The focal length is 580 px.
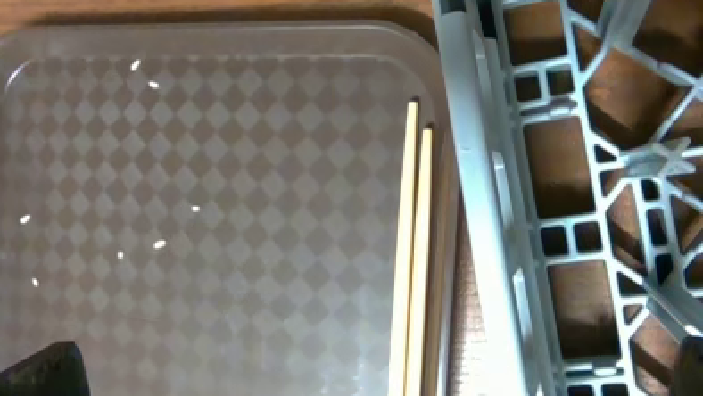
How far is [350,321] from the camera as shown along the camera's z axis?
0.287m

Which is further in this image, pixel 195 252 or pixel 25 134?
pixel 25 134

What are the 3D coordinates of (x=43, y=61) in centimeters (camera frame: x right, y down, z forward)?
(-18.2, -8.1, 34.9)

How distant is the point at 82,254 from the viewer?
0.342 metres

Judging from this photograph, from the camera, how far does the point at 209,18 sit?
1.031 feet

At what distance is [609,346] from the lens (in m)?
0.244

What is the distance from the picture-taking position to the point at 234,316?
1.013ft

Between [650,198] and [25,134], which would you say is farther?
[25,134]

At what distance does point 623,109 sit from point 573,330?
0.324ft

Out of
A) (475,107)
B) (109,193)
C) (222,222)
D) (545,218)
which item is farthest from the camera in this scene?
(109,193)

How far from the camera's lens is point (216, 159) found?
1.020 feet

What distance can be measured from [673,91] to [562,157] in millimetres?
53

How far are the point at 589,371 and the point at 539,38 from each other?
14.5cm

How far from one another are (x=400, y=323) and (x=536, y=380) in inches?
4.09

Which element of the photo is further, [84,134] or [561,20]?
[84,134]

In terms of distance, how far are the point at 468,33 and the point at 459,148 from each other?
0.035 metres

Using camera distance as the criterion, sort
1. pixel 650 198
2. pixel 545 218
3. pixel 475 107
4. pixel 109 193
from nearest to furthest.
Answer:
pixel 475 107
pixel 650 198
pixel 545 218
pixel 109 193

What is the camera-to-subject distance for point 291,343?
298 millimetres

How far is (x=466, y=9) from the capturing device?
0.181 metres

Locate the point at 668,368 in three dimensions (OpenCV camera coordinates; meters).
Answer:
(0.049, 0.026, 0.087)

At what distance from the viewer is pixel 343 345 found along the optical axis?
11.36 inches

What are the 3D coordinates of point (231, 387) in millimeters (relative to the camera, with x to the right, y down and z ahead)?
(-62, 99, 310)

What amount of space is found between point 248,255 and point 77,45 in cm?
16.1
